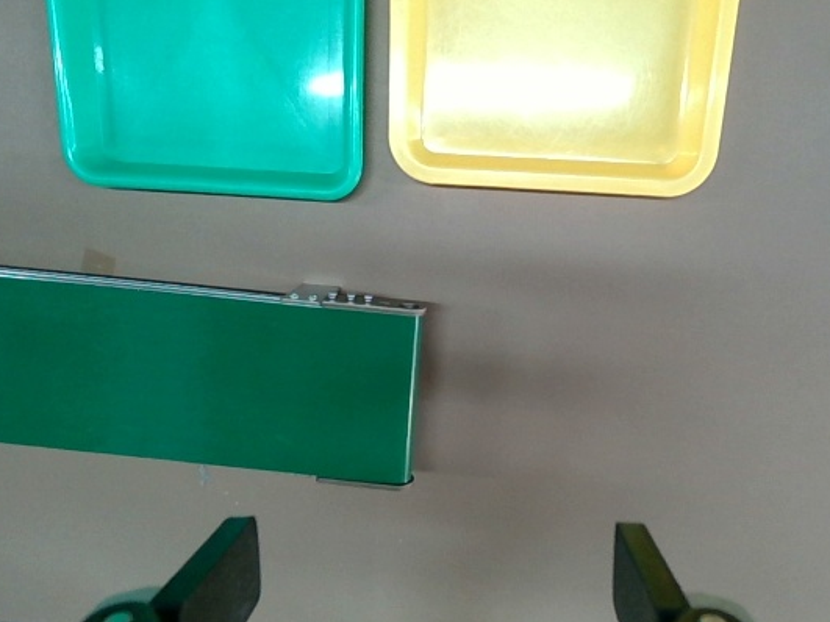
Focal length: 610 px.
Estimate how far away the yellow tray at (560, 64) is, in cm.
47.7
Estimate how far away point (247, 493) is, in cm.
60.0
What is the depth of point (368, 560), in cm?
61.3
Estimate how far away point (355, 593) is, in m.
0.62
